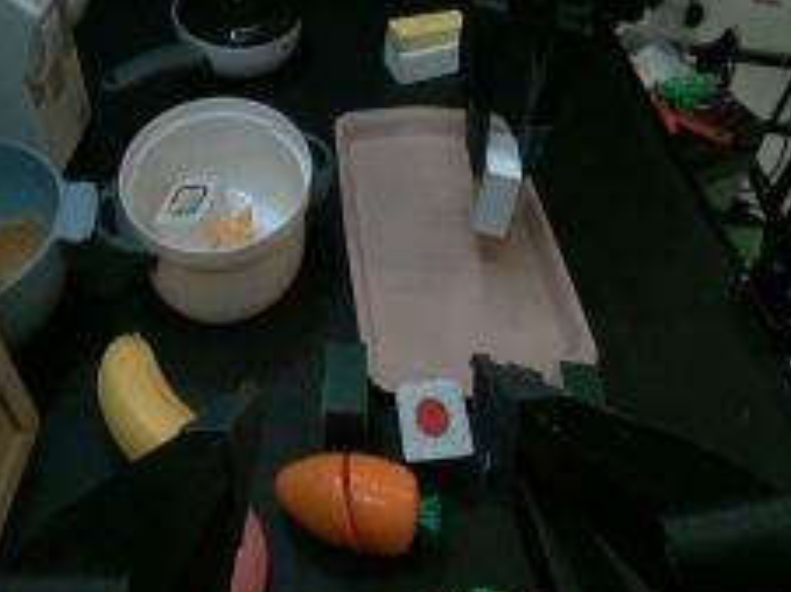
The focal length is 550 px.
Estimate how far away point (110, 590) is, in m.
0.054
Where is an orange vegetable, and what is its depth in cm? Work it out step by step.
Position in the image: (355, 502)
Edges: (276, 485), (417, 513)
Apparent size = √((417 − 276)² + (513 − 485)²) = 144 px
Real size ≈ 7.5 cm
Depth = focal length × real size ÷ apparent size = 550 × 7.5 ÷ 144 = 28.6 cm
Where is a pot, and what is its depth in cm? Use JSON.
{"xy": [257, 152], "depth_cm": 40.7}
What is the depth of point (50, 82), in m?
0.411
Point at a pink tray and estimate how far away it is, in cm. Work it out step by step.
Position in the image: (432, 292)
Edges: (350, 266), (548, 223)
Apparent size = √((548 − 350)² + (266 − 223)²) = 203 px
Real size ≈ 16.0 cm
Depth = focal length × real size ÷ apparent size = 550 × 16.0 ÷ 203 = 43.3 cm
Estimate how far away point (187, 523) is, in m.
0.071
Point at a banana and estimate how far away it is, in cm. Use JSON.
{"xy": [141, 411], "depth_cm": 29.8}
